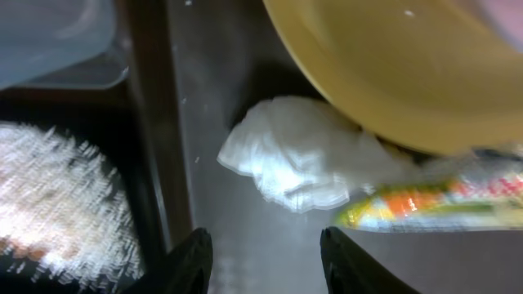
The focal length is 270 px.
Operator: What offset, measured in the gripper's frame, separates the fingertips from the yellow plate at (405, 62)?
1) left 6 centimetres, down 6 centimetres and forward 4 centimetres
2) left 6 centimetres, up 6 centimetres and forward 4 centimetres
3) right 6 centimetres, up 6 centimetres and forward 4 centimetres
4) right 6 centimetres, down 6 centimetres and forward 4 centimetres
Robot: 3
